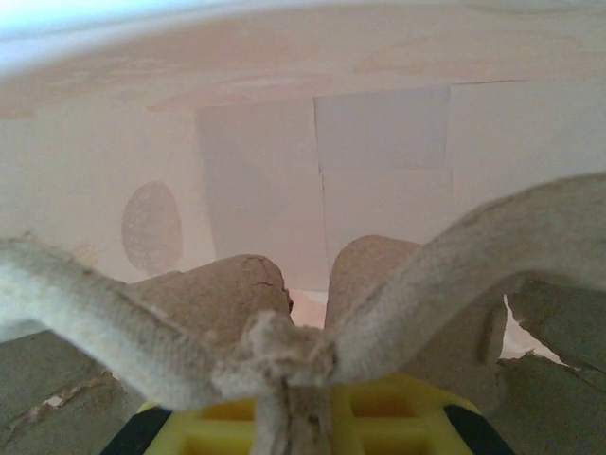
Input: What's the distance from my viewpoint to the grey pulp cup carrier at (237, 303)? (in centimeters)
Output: 7.6 cm
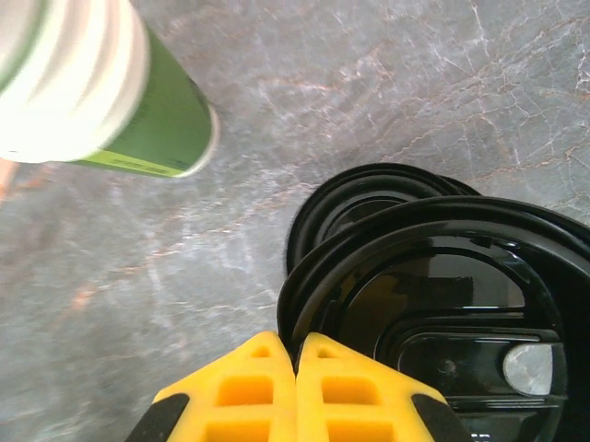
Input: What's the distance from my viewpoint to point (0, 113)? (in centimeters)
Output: 11.0 cm
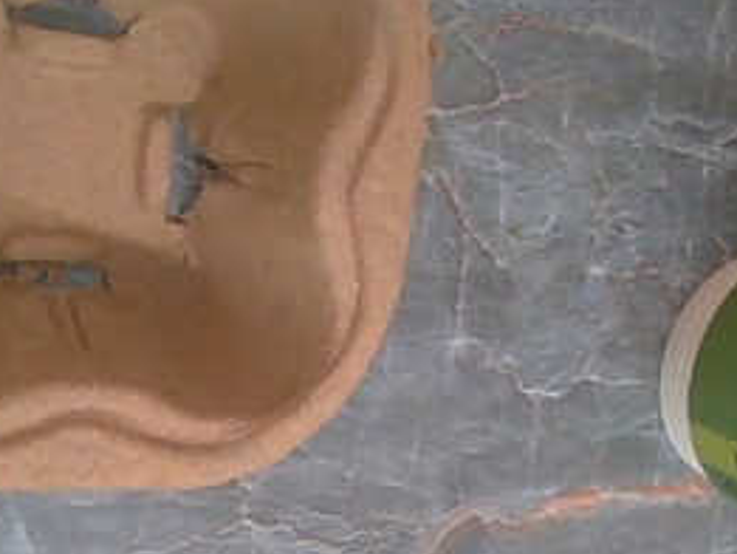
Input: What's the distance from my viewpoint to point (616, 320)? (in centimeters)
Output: 27.0 cm
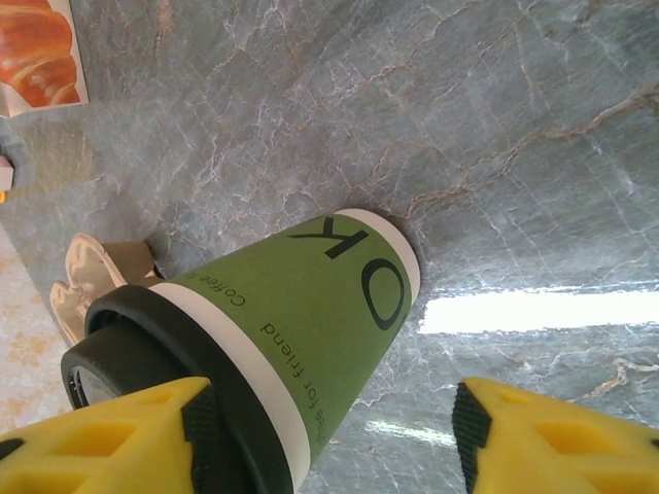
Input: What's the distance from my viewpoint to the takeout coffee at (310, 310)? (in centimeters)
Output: 12.4 cm
